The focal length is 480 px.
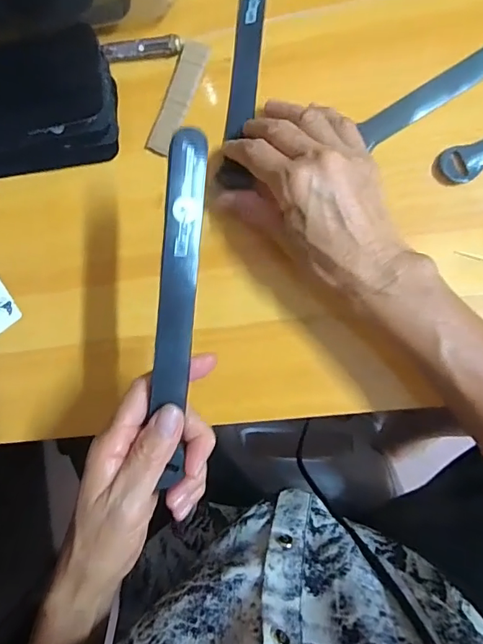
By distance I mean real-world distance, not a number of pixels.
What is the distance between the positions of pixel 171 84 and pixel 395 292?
0.235 m

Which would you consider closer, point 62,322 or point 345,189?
point 345,189

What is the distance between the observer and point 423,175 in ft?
1.201

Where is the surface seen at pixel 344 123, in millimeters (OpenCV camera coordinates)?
(65, -131, 327)

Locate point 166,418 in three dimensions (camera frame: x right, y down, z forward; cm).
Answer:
(-4.2, 5.3, 25.8)

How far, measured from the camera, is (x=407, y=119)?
14.44 inches

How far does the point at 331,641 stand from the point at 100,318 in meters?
0.266

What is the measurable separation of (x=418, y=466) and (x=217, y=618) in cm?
47.6

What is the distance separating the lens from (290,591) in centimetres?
30.8

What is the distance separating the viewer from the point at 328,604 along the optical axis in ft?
0.992

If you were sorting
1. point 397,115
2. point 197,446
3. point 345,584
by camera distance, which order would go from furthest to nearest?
1. point 397,115
2. point 345,584
3. point 197,446

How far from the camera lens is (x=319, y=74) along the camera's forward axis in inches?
14.57

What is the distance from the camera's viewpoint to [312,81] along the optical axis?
14.54 inches

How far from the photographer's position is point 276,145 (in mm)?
313

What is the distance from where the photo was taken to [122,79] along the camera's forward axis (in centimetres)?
37.0

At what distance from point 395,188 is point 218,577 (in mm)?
299

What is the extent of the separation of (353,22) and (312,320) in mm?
223

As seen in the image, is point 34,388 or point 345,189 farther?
point 34,388

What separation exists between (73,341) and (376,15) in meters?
0.336

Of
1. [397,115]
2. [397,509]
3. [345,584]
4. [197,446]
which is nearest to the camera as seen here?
[197,446]

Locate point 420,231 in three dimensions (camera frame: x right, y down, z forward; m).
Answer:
(0.127, -0.066, 0.371)

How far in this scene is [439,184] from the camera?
14.34 inches

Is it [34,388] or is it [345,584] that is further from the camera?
[34,388]
